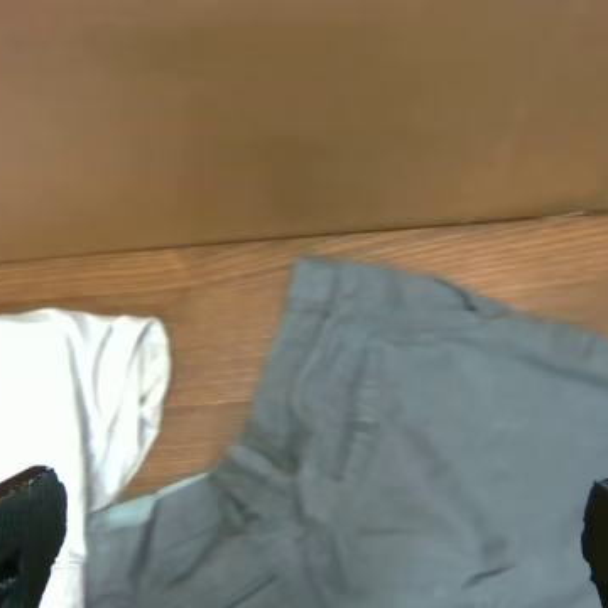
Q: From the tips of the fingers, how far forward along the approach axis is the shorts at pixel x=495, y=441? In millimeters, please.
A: 314 mm.
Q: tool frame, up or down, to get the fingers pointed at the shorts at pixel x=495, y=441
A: Down.
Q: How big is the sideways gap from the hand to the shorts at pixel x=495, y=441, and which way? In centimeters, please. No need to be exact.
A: 15 cm to the right.
